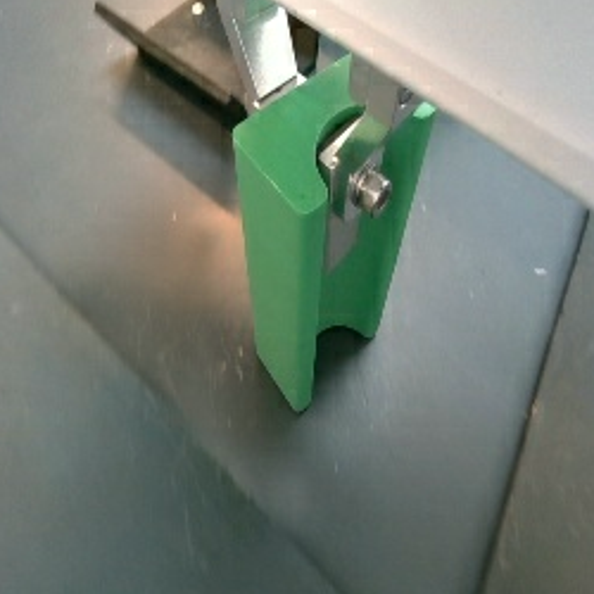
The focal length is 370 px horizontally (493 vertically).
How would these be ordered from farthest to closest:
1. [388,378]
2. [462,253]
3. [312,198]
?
[462,253] → [388,378] → [312,198]

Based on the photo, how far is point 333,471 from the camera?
172mm

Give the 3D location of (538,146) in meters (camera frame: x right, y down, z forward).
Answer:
(0.041, -0.019, 0.063)

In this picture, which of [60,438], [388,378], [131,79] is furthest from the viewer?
[131,79]

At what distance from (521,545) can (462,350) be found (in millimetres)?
75

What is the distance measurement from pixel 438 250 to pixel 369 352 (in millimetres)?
72

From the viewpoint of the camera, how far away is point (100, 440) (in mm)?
137

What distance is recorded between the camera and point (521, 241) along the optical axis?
237 mm

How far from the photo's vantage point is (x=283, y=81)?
129mm

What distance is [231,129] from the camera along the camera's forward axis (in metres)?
0.259

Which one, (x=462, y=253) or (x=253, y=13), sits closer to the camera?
(x=253, y=13)

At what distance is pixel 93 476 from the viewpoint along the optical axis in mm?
125

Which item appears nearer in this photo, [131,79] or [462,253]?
[462,253]

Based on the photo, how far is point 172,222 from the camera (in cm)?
22.3

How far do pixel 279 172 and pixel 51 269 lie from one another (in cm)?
16.6

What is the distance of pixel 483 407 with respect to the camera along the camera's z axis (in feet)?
0.624

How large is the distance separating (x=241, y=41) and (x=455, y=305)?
158 mm

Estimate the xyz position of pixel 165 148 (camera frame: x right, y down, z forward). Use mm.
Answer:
(-89, -75, 248)

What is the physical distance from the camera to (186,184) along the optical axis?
23.6cm

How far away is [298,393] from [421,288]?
0.304 feet

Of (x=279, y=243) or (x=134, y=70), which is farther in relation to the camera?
(x=134, y=70)

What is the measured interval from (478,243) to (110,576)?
228 mm

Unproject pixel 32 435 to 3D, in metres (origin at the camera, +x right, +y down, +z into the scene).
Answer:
(-0.090, 0.036, 0.124)
